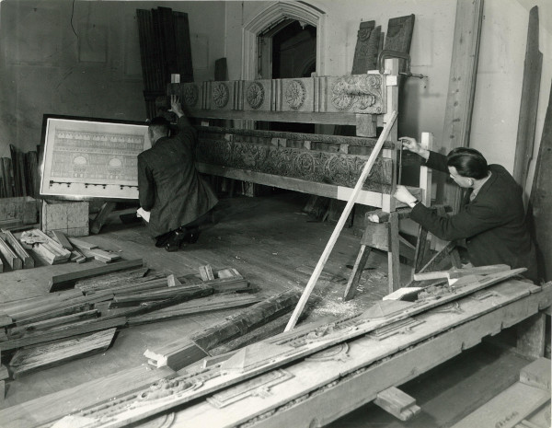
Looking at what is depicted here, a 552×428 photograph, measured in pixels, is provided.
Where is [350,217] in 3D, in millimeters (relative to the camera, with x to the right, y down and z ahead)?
(978, 49, 7434)

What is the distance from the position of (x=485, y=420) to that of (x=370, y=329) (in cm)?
76

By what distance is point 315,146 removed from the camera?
216 inches

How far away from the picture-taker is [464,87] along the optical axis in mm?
5805

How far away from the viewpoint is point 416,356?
2.88m

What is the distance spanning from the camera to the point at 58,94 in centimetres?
866

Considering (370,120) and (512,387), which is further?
(370,120)

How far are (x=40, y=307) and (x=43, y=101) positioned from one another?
529cm

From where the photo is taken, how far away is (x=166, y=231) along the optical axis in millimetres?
6090

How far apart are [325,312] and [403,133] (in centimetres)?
323

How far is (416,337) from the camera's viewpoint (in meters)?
2.92

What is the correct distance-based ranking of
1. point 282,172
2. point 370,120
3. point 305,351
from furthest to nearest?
point 282,172, point 370,120, point 305,351

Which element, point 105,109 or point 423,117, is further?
point 105,109

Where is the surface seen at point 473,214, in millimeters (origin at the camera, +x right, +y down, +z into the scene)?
(1454, 7, 4148)

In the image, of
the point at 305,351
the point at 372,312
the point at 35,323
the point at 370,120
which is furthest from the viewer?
the point at 370,120

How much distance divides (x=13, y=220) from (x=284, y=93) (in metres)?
3.90

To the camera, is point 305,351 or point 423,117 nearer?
point 305,351

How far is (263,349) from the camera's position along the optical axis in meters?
2.64

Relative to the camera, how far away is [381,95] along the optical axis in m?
4.66

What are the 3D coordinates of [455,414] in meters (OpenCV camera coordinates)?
(1.05, 1.17, 3.28)

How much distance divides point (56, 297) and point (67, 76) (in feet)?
17.4

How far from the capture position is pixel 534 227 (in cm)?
495

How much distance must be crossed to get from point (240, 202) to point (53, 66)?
352cm
